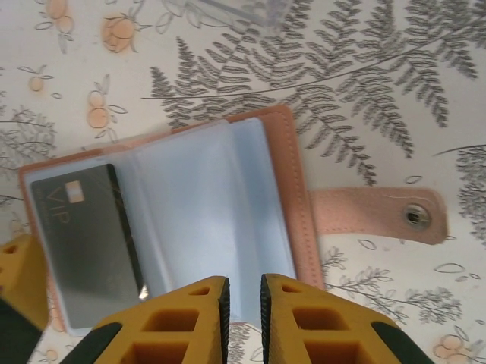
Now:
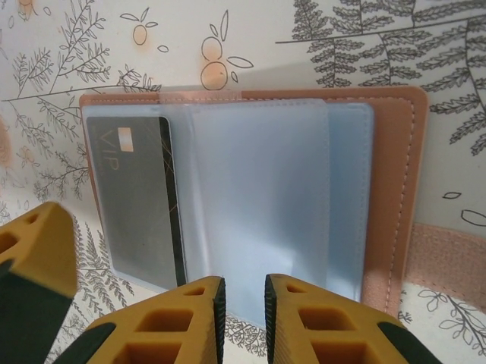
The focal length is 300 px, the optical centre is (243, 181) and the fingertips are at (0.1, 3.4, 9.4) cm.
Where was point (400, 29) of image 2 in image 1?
[212, 96]
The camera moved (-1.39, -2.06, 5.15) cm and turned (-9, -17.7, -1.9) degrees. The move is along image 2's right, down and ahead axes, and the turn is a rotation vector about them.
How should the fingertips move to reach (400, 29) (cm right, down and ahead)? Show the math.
Match in image 1: (212, 96)
Lens distortion: small
Without the rotation = (212, 96) rotated by (9, 17.7, 1.9) degrees = (311, 40)
Parallax in x = 311 - 400 = -89 px
Pixels from centre = 311 - 243 = 68 px
Depth = (focal length * move right - pixels from centre * move ahead) / parallax = (300 * (-1.39) - 68 * 5.15) / (-89) = (-417 - 350.2) / (-89) = -767.2 / (-89) = 8.6 cm
Right of the camera = (x - centre x) * depth / focal length = (400 - 243) * 8.6 / 300 = 4.5 cm
Down from the camera = (y - centre y) * depth / focal length = (29 - 181) * 8.6 / 300 = -4.4 cm
From the fingertips = (right, down, depth) - fingertips = (4.5, -4.4, 8.6) - (0.1, 3.4, 9.4) = (4.4, -7.8, -0.8) cm
Between the fingers? no
